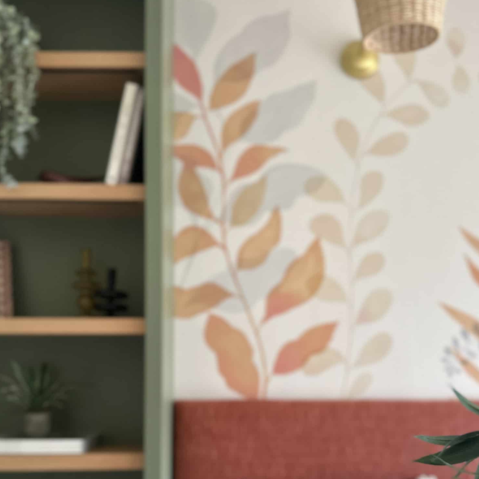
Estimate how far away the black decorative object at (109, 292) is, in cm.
208.8
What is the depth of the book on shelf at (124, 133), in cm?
196.6
